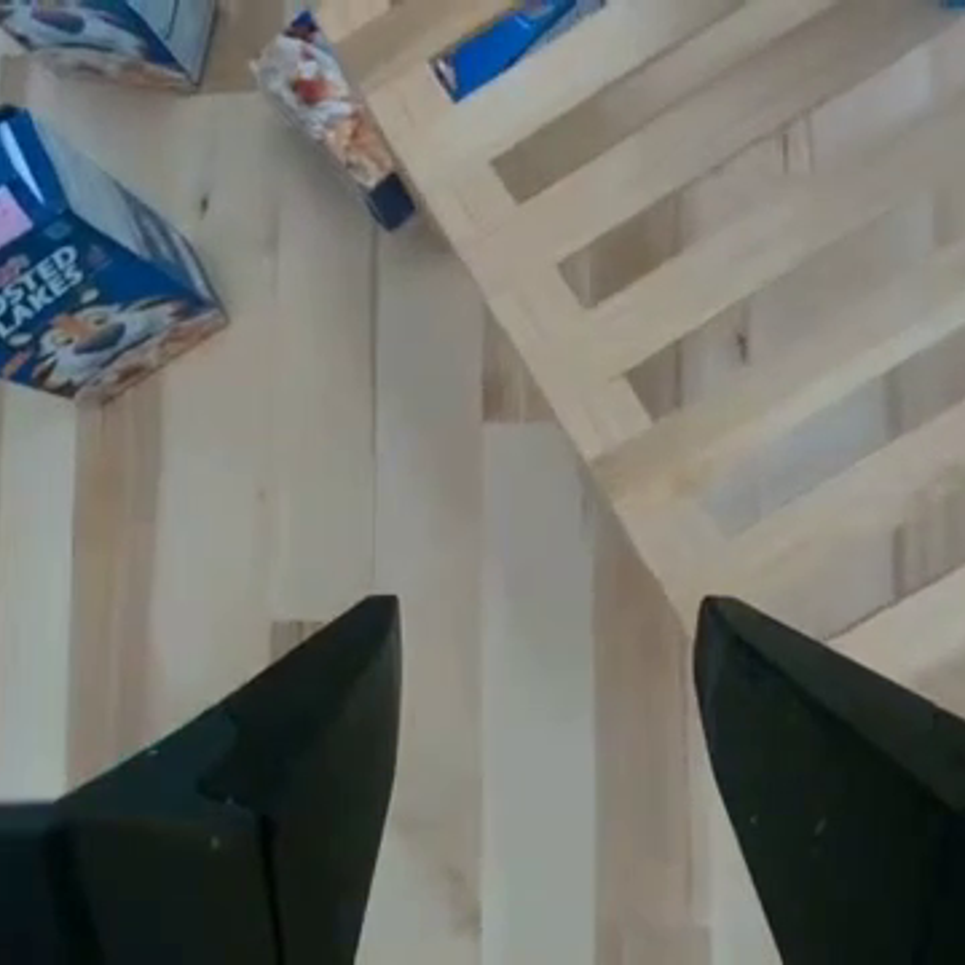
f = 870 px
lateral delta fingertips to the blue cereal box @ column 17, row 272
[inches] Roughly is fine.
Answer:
6 inches to the left
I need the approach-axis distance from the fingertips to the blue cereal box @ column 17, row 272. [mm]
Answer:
174 millimeters
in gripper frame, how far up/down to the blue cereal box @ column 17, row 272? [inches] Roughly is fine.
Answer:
1 inch up
